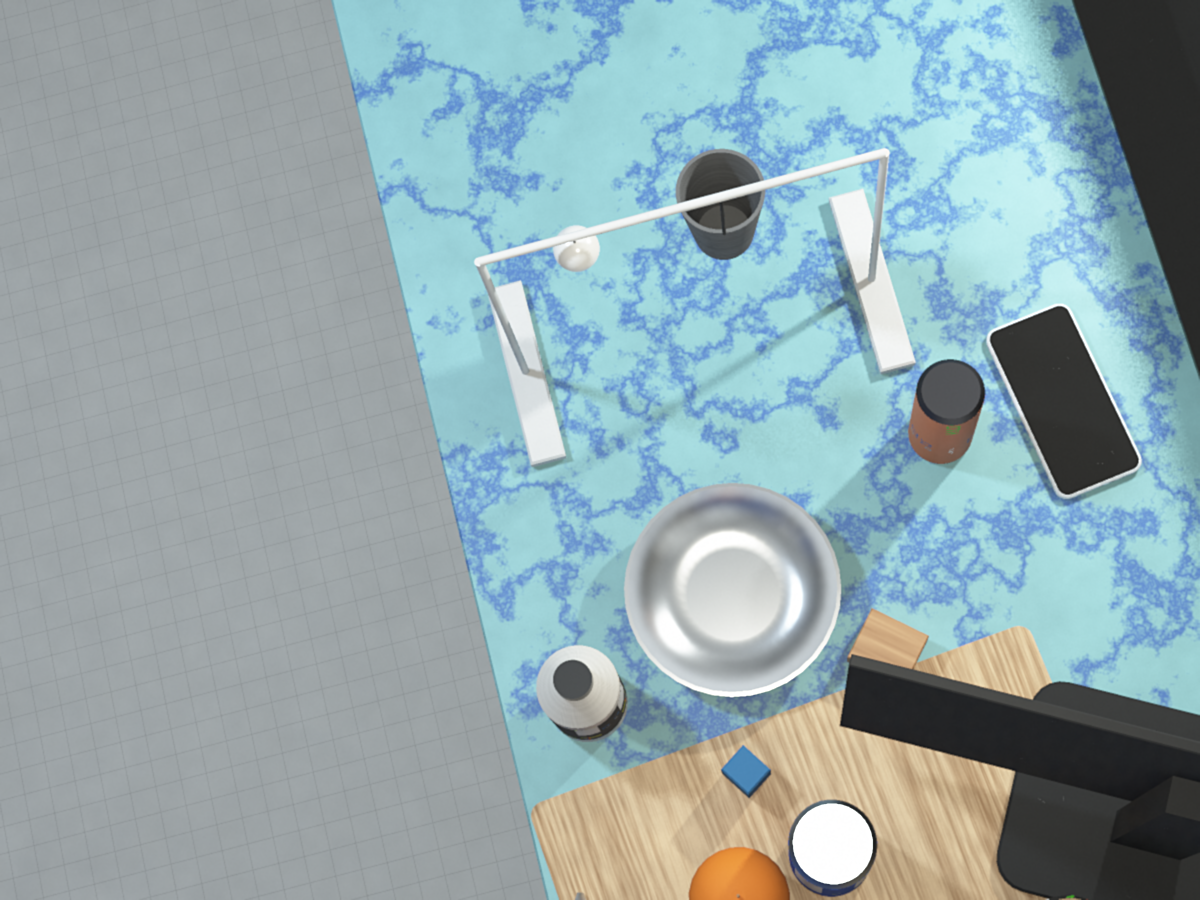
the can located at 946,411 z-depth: 1.70 m.
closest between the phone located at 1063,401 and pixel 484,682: The phone located at 1063,401.
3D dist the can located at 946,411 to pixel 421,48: 0.59 m.
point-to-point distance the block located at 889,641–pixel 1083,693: 0.16 m.
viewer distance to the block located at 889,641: 1.77 m.
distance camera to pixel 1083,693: 1.77 m.
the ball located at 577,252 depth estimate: 1.61 m.
